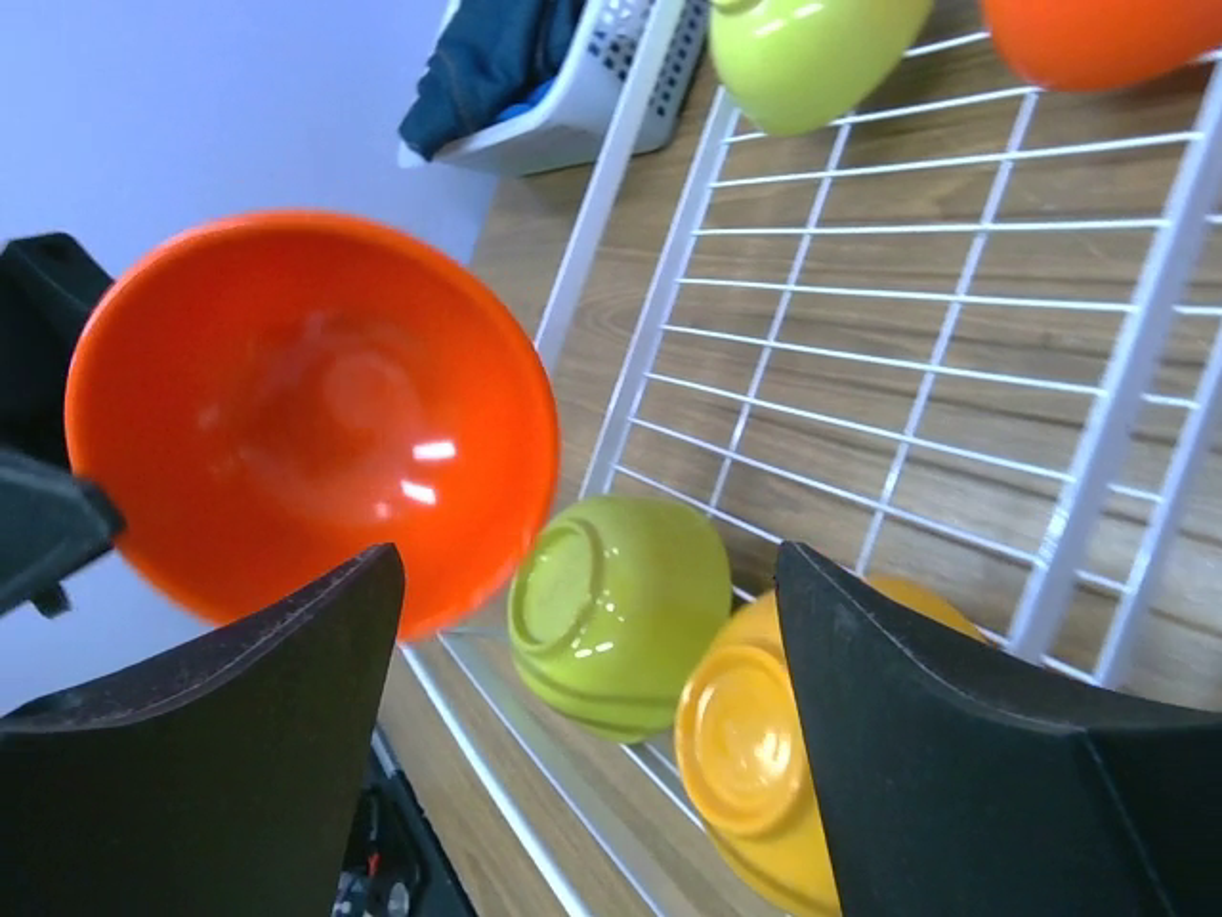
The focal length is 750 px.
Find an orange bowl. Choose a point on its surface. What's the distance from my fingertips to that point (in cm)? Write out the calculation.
Where the fingertips would meet: pixel (585, 561), depth ≈ 14.9 cm
Orange bowl: pixel (298, 390), depth ≈ 20.3 cm
Forward = object depth − fingertip depth = 20.3 − 14.9 = 5.4 cm
Right of the fingertips ≈ -8.0 cm
Down from the fingertips ≈ -3.9 cm
Straight-line distance = √(forward² + right² + down²) = √(5.4² + (-8.0)² + (-3.9)²) = 10.4 cm
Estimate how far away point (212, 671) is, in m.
0.086
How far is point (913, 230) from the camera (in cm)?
34.0
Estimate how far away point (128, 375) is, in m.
0.171
